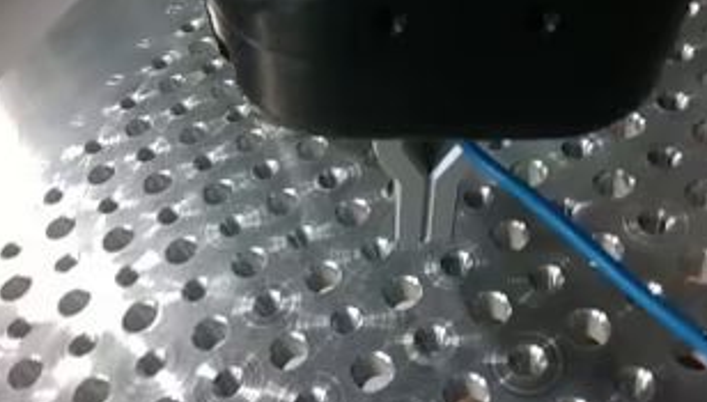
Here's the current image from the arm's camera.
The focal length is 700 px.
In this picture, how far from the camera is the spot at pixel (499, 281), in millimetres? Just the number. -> 154
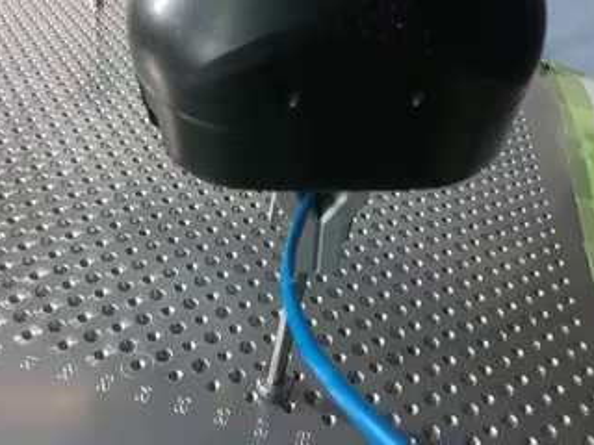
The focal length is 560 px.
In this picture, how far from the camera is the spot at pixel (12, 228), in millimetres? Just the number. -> 349
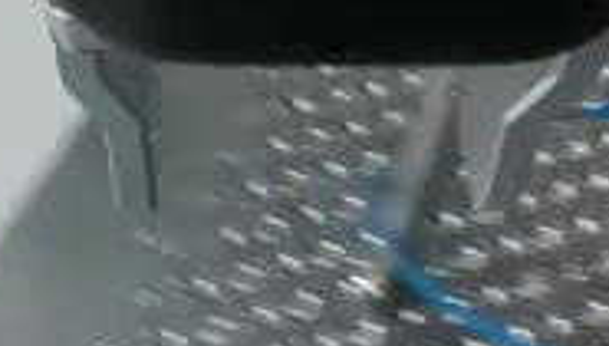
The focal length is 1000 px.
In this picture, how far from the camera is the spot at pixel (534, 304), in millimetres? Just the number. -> 315
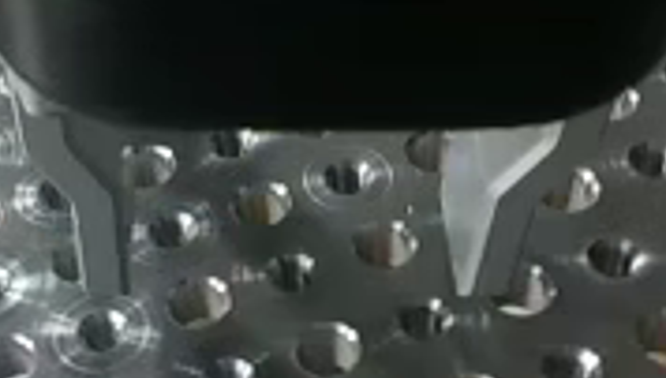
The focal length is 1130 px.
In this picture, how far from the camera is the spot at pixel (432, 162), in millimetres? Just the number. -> 176
